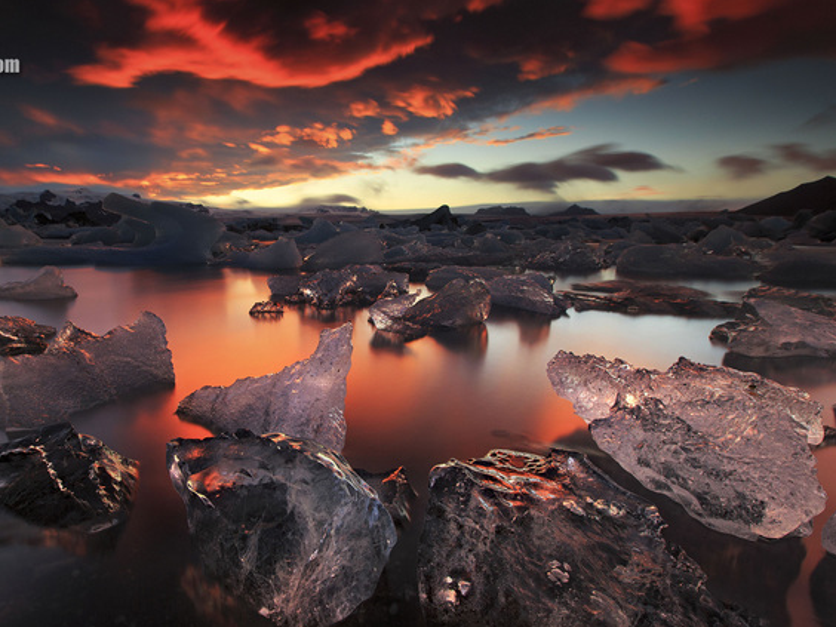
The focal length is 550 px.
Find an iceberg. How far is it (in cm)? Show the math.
Pixel: (282, 525)
Opposite edges: (169, 442), (374, 590)
Span in the image = sqrt((374 - 169)^2 + (590 - 442)^2) = 253 px
Physical span ≈ 66.1 cm
Distance = focal length * physical span / span in the image = 550 * 66.1 / 253 = 143.7 cm
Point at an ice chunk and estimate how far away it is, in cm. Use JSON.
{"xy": [20, 483], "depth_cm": 172.4}
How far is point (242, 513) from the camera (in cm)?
147.6
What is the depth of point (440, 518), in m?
1.450
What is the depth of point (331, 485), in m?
1.447
